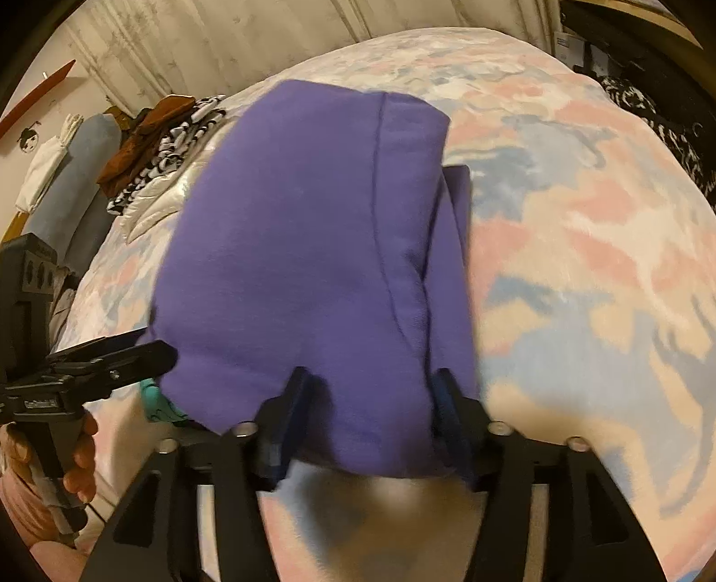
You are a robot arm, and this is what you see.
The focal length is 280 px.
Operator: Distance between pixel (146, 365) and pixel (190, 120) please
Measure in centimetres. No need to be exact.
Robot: 60 centimeters
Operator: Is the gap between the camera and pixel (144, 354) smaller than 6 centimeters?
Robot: no
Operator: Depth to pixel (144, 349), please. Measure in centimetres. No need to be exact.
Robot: 12 centimeters
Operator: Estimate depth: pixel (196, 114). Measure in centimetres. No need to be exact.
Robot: 46 centimeters
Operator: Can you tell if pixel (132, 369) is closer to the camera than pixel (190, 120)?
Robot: yes
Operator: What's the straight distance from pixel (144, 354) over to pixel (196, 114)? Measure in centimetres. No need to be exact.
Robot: 61 centimeters
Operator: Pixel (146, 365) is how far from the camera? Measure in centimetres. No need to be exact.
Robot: 12 centimeters
